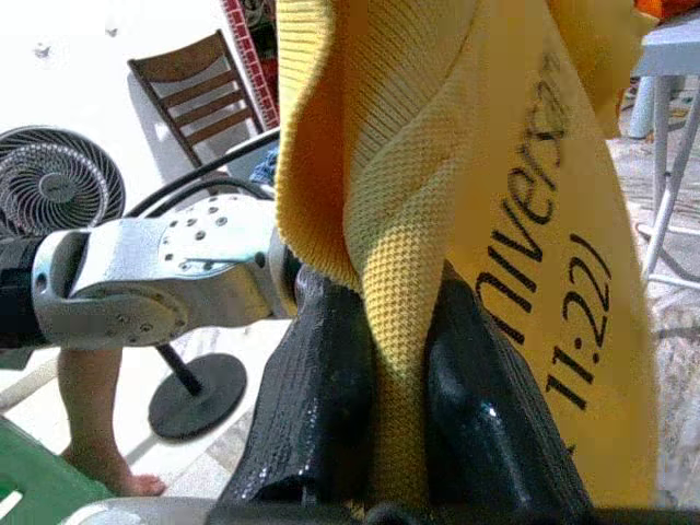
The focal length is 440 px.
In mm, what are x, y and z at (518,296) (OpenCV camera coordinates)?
(52, 12, 137)

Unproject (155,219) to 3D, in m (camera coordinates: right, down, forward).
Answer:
(-0.099, -0.019, 0.228)

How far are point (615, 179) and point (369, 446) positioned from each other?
212 millimetres

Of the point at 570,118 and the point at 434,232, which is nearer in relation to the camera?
the point at 434,232

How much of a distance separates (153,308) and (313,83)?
18.7 centimetres

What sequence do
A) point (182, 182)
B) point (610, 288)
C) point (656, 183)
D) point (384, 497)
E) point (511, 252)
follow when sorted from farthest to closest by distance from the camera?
1. point (656, 183)
2. point (182, 182)
3. point (610, 288)
4. point (511, 252)
5. point (384, 497)

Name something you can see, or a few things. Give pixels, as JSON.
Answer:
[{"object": "floor fan", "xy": [54, 187]}]

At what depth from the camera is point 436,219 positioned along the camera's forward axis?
67mm

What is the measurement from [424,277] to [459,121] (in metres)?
0.03

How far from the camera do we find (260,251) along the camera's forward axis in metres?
0.21

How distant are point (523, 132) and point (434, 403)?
133 mm

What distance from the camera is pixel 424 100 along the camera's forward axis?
0.231 ft

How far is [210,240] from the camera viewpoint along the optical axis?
0.21 meters

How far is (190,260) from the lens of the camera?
21.3cm

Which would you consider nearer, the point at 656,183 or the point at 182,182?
the point at 182,182

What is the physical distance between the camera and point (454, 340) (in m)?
0.06

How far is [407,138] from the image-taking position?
0.07m

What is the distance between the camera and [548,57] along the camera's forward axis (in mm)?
187
